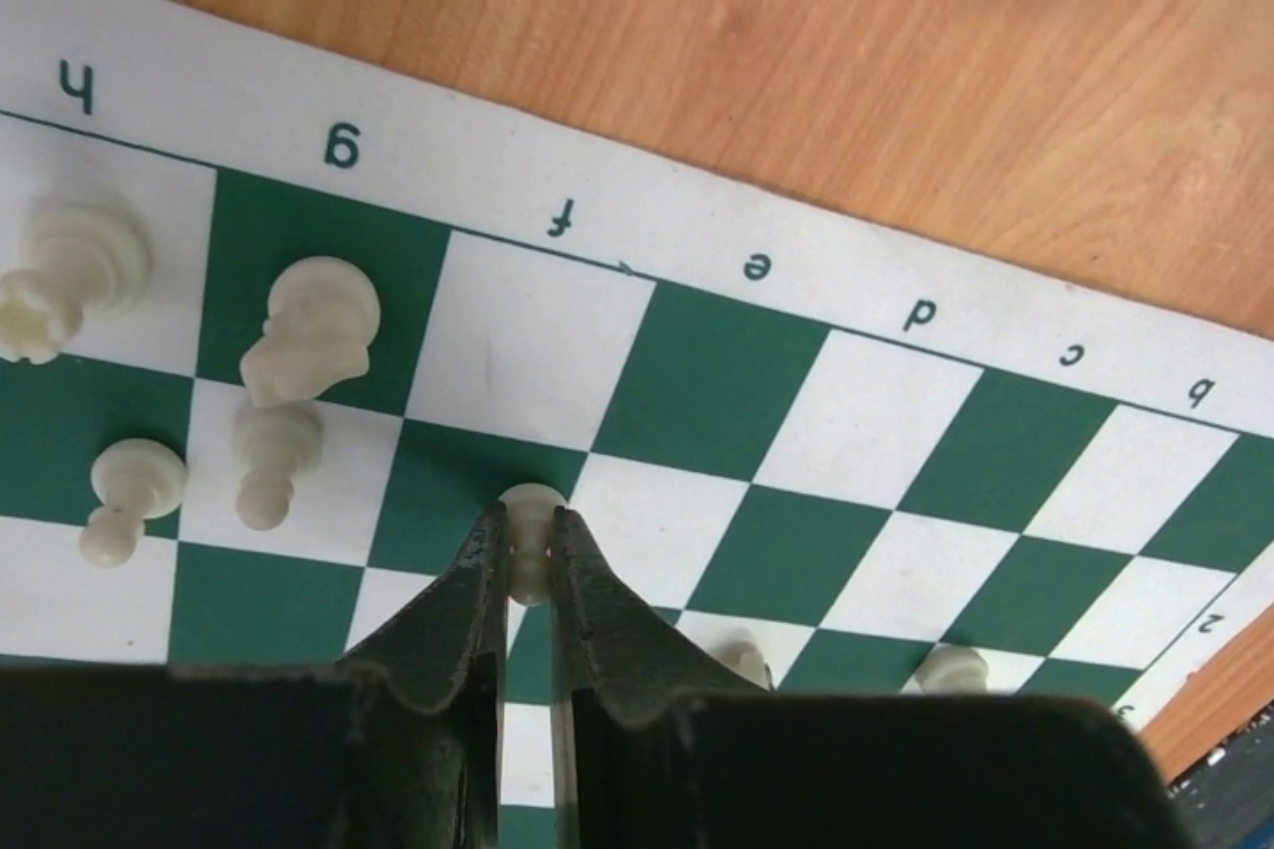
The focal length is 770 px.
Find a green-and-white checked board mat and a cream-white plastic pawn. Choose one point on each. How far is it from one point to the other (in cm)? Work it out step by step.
Green-and-white checked board mat: pixel (837, 407), depth: about 15.5 cm
Cream-white plastic pawn: pixel (533, 504), depth: about 15.1 cm
Offset across the image: about 6.5 cm
Depth offset = 15.5 - 15.1 = 0.4 cm
Total distance = sqrt(offset across the image^2 + depth offset^2) = sqrt(6.5^2 + 0.4^2) = 6.5 cm
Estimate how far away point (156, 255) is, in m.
0.12
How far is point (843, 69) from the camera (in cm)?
12.2
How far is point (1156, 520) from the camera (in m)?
0.19
